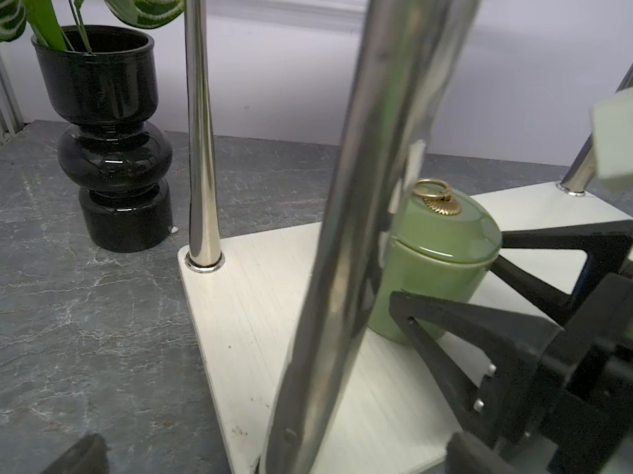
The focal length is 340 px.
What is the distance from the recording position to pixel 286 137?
2.115 ft

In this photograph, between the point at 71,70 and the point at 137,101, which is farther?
the point at 137,101

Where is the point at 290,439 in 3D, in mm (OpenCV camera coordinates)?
(-9, 66, 115)

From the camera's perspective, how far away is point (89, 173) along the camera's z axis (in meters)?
0.283

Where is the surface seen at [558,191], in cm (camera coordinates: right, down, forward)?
(28.7, -4.9, 46.8)

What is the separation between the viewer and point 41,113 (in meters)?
0.542

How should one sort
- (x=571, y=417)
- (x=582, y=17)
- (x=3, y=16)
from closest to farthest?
(x=571, y=417)
(x=3, y=16)
(x=582, y=17)

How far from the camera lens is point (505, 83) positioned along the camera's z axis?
0.658m

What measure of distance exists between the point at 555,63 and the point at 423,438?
26.84 inches

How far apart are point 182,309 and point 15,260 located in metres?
0.179

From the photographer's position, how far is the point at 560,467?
144 millimetres

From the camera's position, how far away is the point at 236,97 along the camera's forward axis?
23.12 inches

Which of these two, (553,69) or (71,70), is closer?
(71,70)

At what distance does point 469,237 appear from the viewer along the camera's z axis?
0.658 ft

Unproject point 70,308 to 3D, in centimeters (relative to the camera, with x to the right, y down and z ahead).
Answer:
(-21.9, 5.9, 27.6)

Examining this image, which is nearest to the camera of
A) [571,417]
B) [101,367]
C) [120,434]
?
[571,417]

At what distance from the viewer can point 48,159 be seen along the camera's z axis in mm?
444

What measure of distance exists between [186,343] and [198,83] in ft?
0.627

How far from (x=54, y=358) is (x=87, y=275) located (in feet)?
0.290

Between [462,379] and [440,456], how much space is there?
53 mm

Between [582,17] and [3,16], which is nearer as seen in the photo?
[3,16]

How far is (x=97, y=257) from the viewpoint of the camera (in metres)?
0.327

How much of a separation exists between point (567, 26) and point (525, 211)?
1.278 ft
